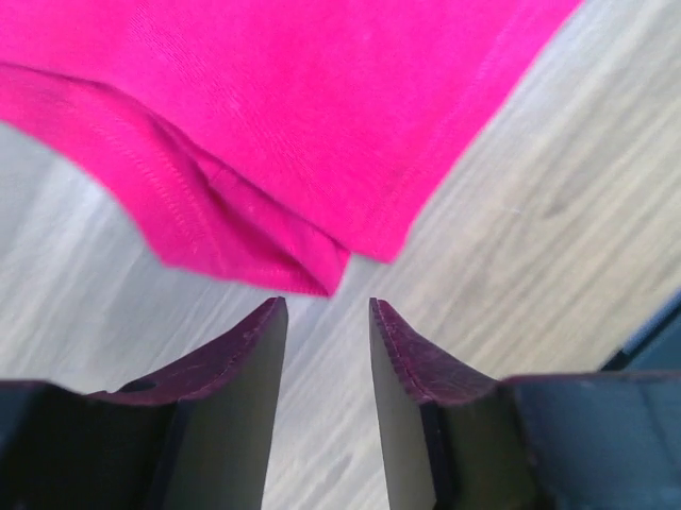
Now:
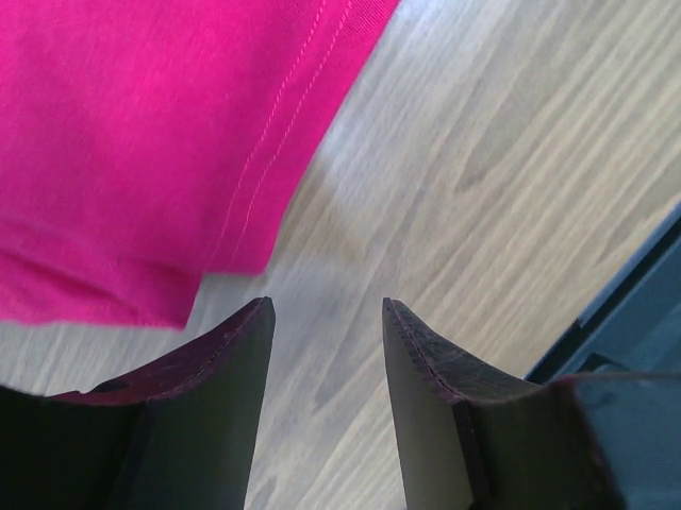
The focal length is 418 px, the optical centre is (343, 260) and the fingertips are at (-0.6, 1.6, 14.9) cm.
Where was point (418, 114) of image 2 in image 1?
[524, 154]
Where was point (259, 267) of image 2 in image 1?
[388, 257]
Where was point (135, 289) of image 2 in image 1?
[319, 261]
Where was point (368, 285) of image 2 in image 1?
[463, 286]
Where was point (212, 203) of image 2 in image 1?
[378, 200]
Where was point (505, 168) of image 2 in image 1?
[582, 204]
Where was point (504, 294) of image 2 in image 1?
[567, 311]
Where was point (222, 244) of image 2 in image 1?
[372, 234]
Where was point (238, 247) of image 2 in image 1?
[381, 238]
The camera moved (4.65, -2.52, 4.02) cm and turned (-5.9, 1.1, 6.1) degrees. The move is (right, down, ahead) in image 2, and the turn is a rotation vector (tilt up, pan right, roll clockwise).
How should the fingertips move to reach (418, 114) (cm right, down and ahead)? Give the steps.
Same point in image 1: (524, 154)
Lens distortion: small
Without the rotation = (524, 154) rotated by (5.9, -1.1, -6.1) degrees = (506, 89)
Shift in x = 506 - 418 = 88 px
Pixels from centre = 506 - 343 = 163 px
Depth = (focal length × move right - pixels from centre × move ahead) / shift = (418 × 4.65 - 163 × 4.02) / 88 = (1943.7 - 655.26) / 88 = 1288.44 / 88 = 14.6 cm
Right of the camera = (x - centre x) × depth / focal length = (418 - 343) × 14.6 / 418 = 2.6 cm
Down from the camera = (y - centre y) × depth / focal length = (114 - 260) × 14.6 / 418 = -5.1 cm
From the fingertips = (right, down, depth) - fingertips = (2.6, -5.1, 14.6) - (-0.6, 1.6, 14.9) = (3.2, -6.7, -0.3) cm
Would the fingertips close on that exact spot? no
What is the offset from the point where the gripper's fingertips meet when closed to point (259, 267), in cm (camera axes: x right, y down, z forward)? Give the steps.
Same point in image 1: (388, 257)
Lens distortion: small
Without the rotation = (388, 257) rotated by (5.9, -1.1, -6.1) degrees = (377, 210)
Shift in x = 377 - 259 = 118 px
Pixels from centre = 377 - 343 = 34 px
Depth = (focal length × move right - pixels from centre × move ahead) / shift = (418 × 4.65 - 34 × 4.02) / 118 = (1943.7 - 136.68) / 118 = 1807.02 / 118 = 15.3 cm
Right of the camera = (x - centre x) × depth / focal length = (259 - 343) × 15.3 / 418 = -3.1 cm
Down from the camera = (y - centre y) × depth / focal length = (267 - 260) × 15.3 / 418 = 0.3 cm
From the fingertips = (right, down, depth) - fingertips = (-3.1, 0.3, 15.3) - (-0.6, 1.6, 14.9) = (-2.5, -1.3, 0.4) cm
Would the fingertips close on that exact spot? maybe
